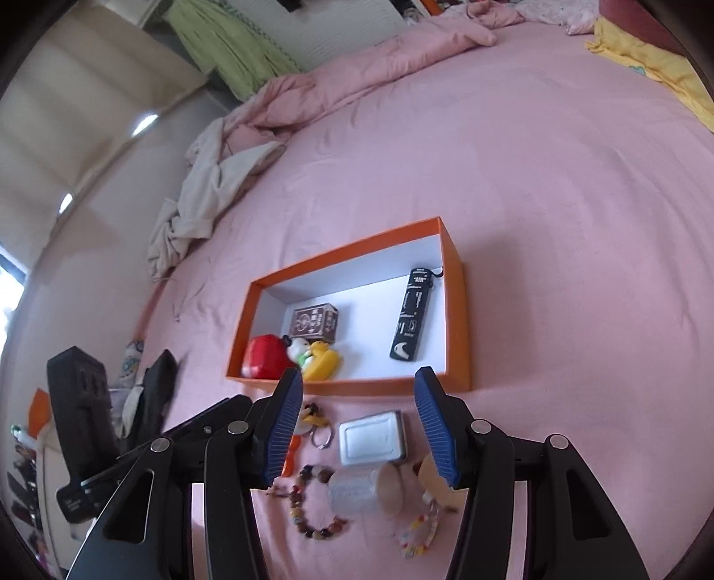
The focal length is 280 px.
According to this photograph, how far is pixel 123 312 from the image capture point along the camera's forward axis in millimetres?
769

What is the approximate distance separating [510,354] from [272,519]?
0.28m

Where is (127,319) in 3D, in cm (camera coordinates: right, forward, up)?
(-87.3, 77.8, -6.0)

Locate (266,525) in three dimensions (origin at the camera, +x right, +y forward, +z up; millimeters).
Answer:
(-98, 215, -242)

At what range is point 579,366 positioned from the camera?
14.1 centimetres

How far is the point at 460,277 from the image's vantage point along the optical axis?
8.56 inches

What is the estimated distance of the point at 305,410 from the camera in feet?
0.81

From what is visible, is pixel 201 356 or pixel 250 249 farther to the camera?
pixel 250 249

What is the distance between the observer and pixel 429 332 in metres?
0.23

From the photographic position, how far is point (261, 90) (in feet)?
2.77

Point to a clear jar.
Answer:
(366, 491)

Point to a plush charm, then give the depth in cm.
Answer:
(435, 486), 14.0 cm

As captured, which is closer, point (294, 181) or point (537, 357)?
point (537, 357)

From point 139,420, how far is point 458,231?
67.8 cm

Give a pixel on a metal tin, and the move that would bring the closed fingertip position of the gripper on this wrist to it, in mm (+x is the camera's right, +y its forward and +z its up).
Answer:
(372, 437), offset (12, 67, -68)

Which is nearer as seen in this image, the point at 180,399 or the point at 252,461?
the point at 252,461

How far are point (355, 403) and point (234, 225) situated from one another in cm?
69.1

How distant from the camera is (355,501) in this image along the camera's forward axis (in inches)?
6.14

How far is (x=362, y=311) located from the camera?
29.0cm

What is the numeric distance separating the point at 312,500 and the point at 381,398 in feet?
0.40
